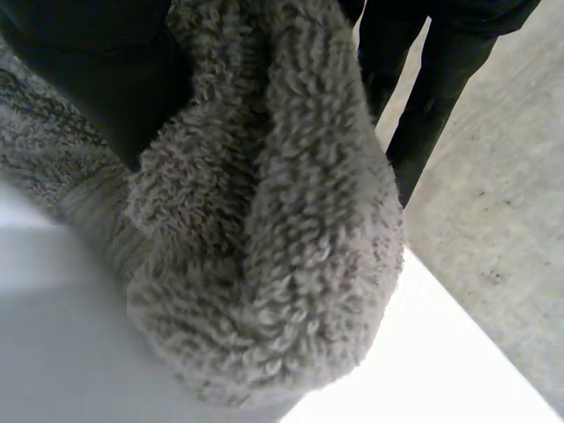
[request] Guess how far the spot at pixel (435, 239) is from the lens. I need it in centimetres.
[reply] Estimated at 60.4cm.
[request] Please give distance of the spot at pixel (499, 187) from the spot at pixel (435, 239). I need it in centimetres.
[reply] Straight line: 13.0cm.
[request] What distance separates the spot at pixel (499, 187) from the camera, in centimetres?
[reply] About 56.1cm.
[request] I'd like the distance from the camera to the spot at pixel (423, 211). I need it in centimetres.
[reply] The spot at pixel (423, 211) sits about 61.9cm away.
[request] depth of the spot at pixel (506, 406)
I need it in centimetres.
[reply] Roughly 33.9cm from the viewpoint.
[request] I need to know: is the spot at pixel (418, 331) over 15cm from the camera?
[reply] yes
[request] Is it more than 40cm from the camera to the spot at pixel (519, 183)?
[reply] yes
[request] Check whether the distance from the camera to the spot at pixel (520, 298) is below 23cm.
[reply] no
